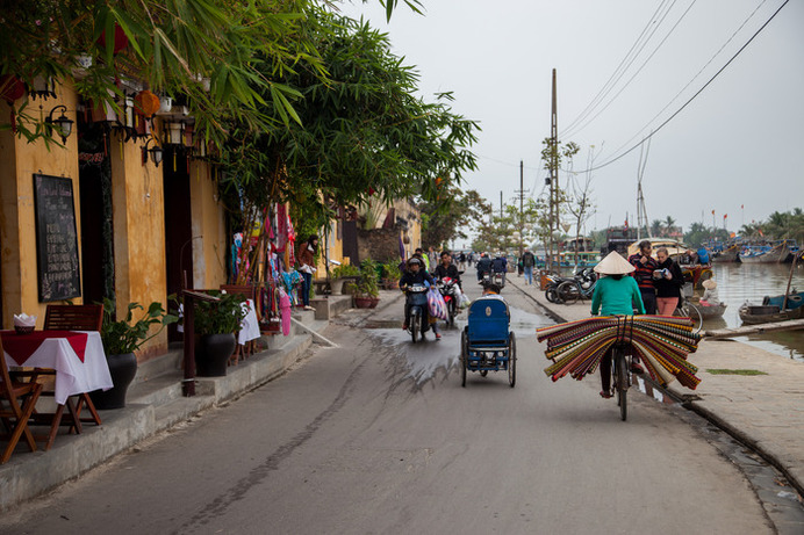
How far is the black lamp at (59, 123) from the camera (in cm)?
769.9
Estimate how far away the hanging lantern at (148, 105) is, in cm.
850.0
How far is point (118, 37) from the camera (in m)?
5.22
